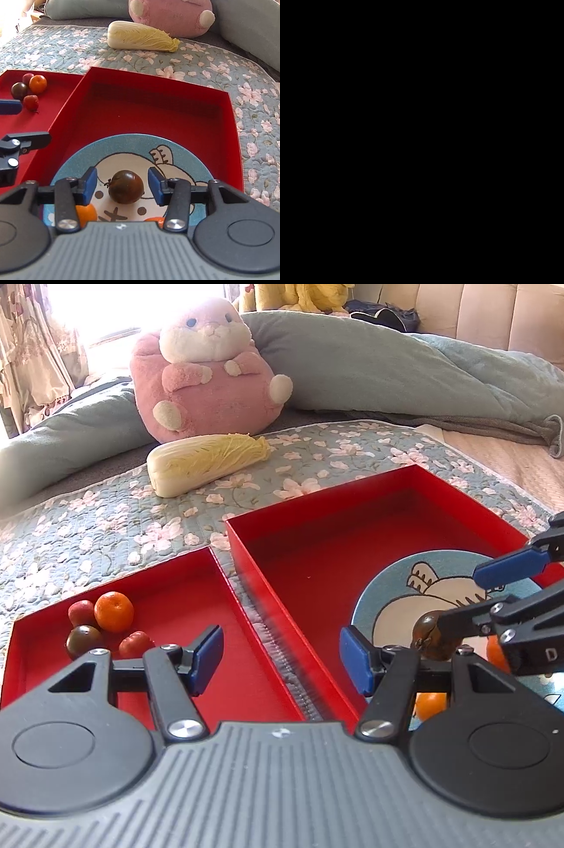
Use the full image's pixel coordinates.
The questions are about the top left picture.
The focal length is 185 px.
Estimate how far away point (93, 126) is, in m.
0.292
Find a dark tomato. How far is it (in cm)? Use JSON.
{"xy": [125, 189], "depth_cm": 19.2}
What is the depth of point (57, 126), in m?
0.220
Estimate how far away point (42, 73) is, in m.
0.360
